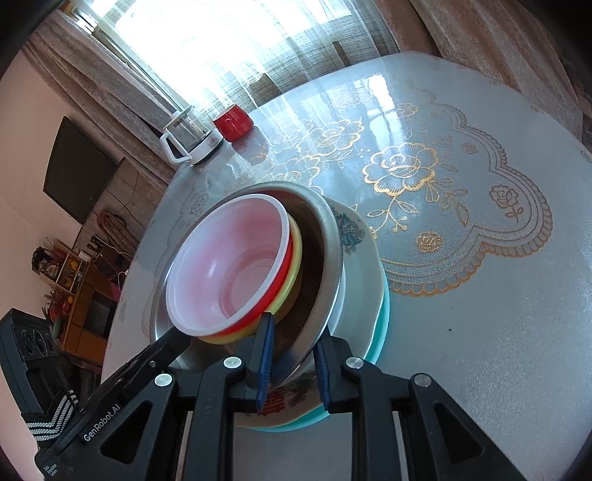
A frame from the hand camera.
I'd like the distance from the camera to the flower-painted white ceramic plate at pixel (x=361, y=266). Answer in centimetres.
14.3 centimetres
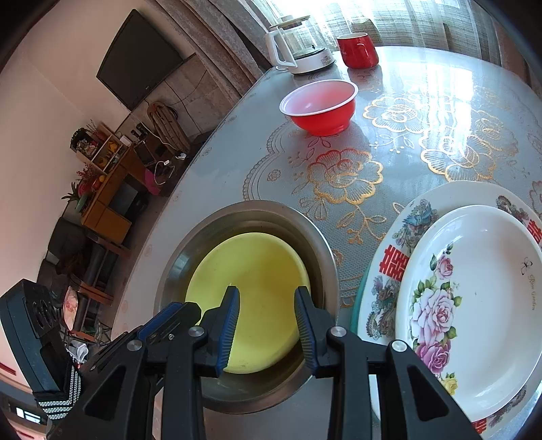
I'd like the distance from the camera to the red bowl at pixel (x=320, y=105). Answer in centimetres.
26.6 centimetres
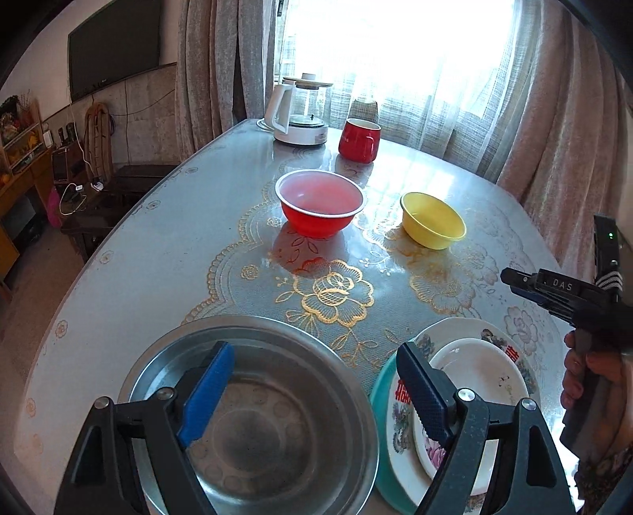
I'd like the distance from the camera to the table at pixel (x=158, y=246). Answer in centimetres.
26.8 centimetres
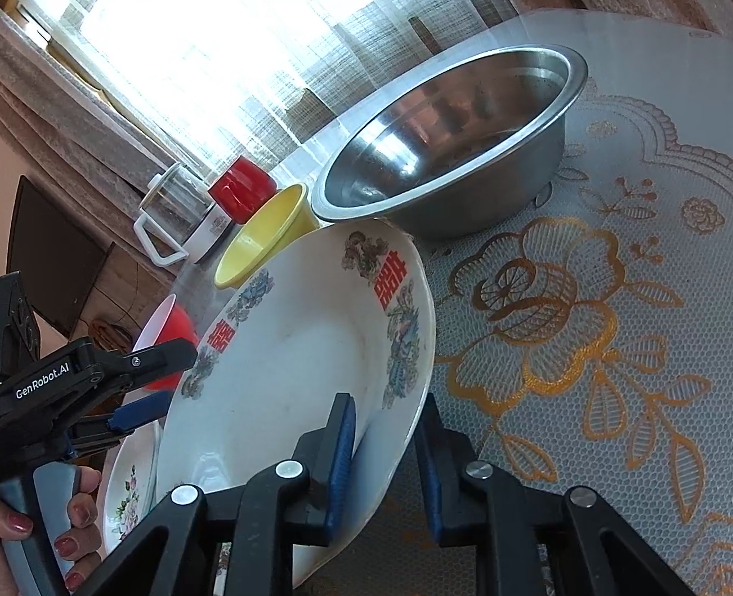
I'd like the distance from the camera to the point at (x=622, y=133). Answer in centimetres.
13.9 centimetres
